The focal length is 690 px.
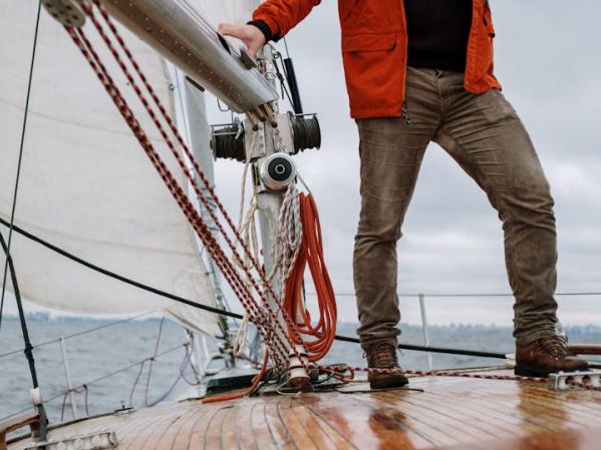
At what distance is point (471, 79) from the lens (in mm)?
2270

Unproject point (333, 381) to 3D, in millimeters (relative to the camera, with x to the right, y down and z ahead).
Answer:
(116, 564, 2509)

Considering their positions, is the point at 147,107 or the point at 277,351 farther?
the point at 277,351

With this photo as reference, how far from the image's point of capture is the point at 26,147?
3.92 meters

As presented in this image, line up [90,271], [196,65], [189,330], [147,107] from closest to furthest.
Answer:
[147,107] < [196,65] < [90,271] < [189,330]

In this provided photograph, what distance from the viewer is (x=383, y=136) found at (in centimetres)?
233

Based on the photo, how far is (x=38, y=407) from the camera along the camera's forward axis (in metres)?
1.86

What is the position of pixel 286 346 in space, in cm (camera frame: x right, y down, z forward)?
(-5, 44, 250)

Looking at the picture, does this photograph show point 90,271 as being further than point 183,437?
Yes

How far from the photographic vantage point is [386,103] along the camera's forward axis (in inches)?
90.0

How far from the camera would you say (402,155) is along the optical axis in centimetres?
233

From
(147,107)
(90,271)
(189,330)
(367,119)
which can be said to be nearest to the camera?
(147,107)

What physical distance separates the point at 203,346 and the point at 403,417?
14.1 feet

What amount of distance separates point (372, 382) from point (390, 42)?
3.66 feet

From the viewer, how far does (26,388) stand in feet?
45.5

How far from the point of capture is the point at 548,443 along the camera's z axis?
1.25 metres

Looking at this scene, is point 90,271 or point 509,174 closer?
point 509,174

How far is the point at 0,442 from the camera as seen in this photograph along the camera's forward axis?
183 cm

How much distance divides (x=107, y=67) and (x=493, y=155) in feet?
8.67

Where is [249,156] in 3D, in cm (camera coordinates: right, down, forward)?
(-21, -27, 276)

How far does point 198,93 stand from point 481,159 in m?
3.25

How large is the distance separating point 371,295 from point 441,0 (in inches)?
39.5

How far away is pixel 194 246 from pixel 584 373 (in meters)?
2.89
